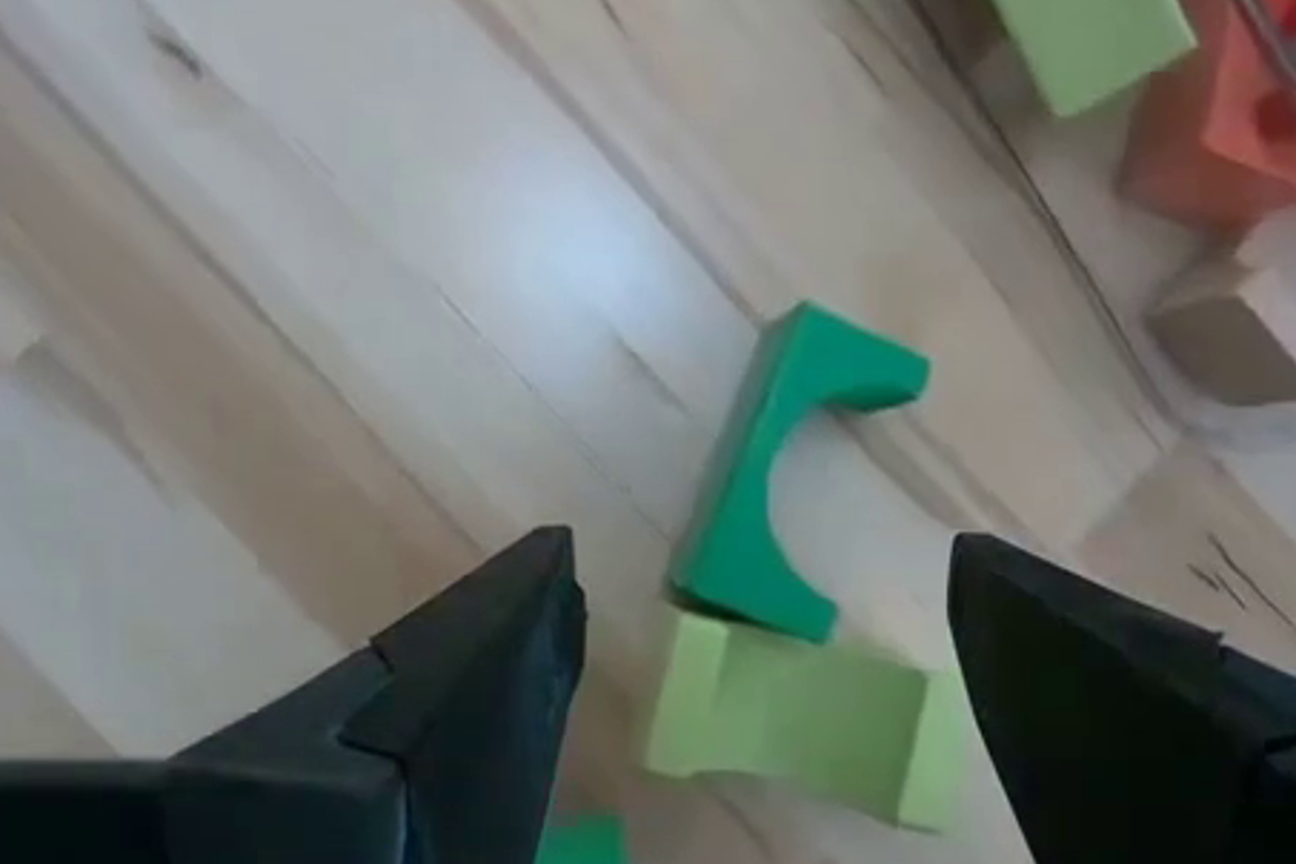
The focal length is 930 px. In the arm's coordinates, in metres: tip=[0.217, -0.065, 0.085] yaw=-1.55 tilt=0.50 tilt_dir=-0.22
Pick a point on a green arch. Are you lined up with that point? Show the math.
Green arch: at (745, 496)
Spot straight below the gripper: (702, 555)
Gap right in the picture ≈ 0.008 m
Gap up in the picture ≈ 0.012 m
Picture right, in the arm's axes = (cos(yaw), sin(yaw)) = (cos(-1.55), sin(-1.55)) = (0.021, -1.000)
Picture up, in the arm's axes = (-sin(yaw), cos(yaw)) = (1.000, 0.021)
Move = gap right × picture right + gap up × picture up = 0.008 × (0.021, -1.000) + 0.012 × (1.000, 0.021) = (0.012, -0.008) m
New position = tip + move = (0.217, -0.065) + (0.012, -0.008) = (0.229, -0.073) m
Length of the move = √(0.012² + (-0.008)²) = 0.014 m
Lined up (within 0.02 m)? 0.014 < 0.02, so yes
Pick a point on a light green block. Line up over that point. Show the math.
Light green block: at (799, 719)
Spot straight below the gripper: (702, 555)
Gap right in the picture ≈ 0.019 m
Gap up in the picture ≈ -0.030 m
Picture right, in the arm's axes = (cos(yaw), sin(yaw)) = (cos(-1.55), sin(-1.55)) = (0.021, -1.000)
Picture up, in the arm's axes = (-sin(yaw), cos(yaw)) = (1.000, 0.021)
Move = gap right × picture right + gap up × picture up = 0.019 × (0.021, -1.000) + (-0.030) × (1.000, 0.021) = (-0.030, -0.020) m
New position = tip + move = (0.217, -0.065) + (-0.030, -0.020) = (0.187, -0.085) m
Length of the move = √((-0.030)² + (-0.020)²) = 0.036 m
Lined up already (within 0.02 m)? 0.036 ≥ 0.02, so no
